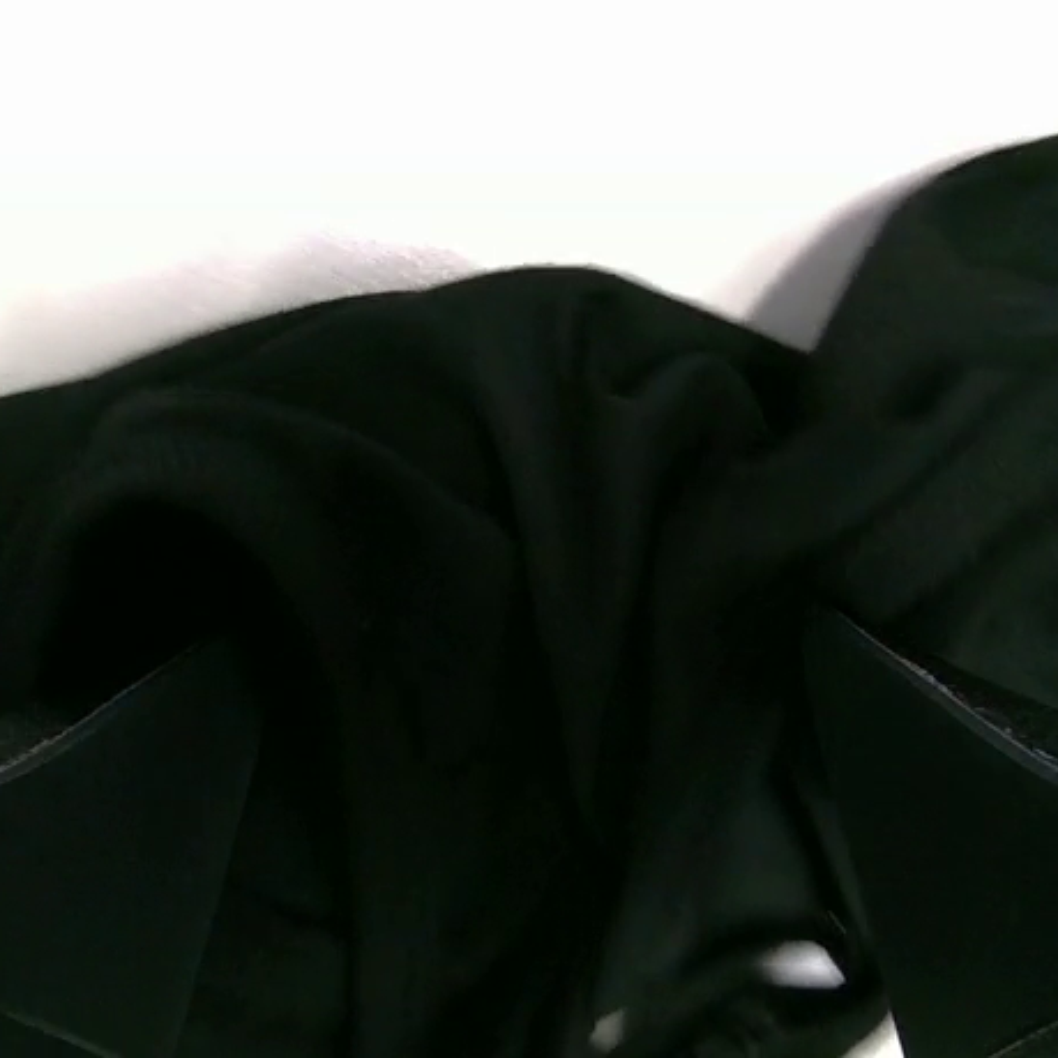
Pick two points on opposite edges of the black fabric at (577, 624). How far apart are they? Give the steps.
Actual span ≈ 11.9 cm
Edge pixels: (498, 274), (660, 987)
Apparent span = √((660 − 498)² + (987 − 274)²) = 731 px
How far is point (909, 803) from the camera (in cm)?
10.8
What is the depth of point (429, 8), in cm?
14.0
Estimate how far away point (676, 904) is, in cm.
14.5
